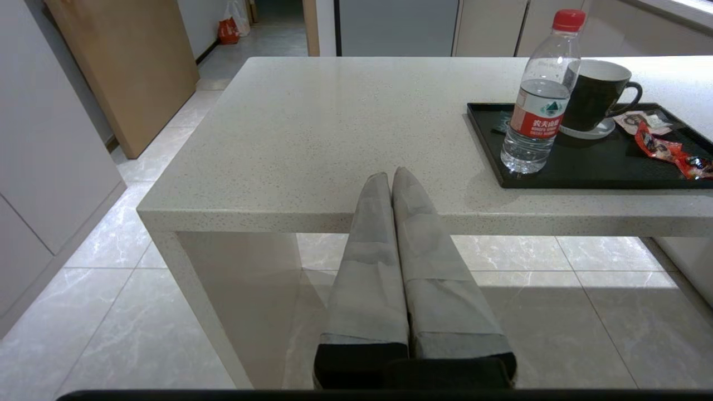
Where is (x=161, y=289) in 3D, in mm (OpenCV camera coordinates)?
(-779, 327, 1426)

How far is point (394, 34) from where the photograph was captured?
6.539 feet

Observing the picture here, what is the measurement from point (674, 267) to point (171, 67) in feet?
10.195

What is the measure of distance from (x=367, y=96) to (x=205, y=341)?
3.384ft

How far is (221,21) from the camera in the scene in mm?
3906

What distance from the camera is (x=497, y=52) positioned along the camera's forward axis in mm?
2088

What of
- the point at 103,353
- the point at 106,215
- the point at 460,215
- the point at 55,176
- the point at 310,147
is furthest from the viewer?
the point at 106,215

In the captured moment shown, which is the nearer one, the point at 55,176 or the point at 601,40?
the point at 55,176

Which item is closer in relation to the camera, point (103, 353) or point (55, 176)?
point (103, 353)

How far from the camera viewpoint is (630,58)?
0.919 m

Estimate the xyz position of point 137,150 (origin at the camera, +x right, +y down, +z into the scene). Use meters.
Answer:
(-1.324, -0.340, 2.159)

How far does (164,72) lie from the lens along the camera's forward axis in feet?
8.179

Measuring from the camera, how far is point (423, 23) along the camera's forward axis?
1.958m

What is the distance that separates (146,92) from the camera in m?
2.264

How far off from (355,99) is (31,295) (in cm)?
150.4

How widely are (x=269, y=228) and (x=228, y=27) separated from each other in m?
4.175

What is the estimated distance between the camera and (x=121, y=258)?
153.7 cm

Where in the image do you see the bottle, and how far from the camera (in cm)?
[537, 97], 46.9 cm
